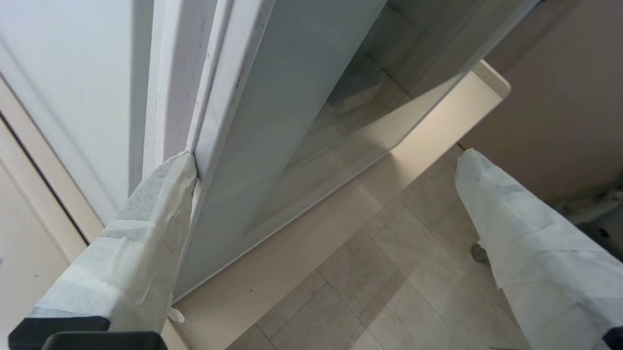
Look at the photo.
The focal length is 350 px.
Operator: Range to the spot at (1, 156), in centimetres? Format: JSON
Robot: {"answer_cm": 28.0}
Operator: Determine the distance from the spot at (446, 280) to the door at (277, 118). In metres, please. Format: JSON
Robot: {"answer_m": 1.662}
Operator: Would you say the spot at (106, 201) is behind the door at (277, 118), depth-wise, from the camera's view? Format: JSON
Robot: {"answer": true}
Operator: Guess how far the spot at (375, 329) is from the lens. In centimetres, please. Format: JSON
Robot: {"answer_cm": 134.0}
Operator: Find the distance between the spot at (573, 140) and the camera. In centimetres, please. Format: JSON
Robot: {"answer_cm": 164.7}
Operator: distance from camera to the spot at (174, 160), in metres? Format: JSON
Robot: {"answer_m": 0.133}
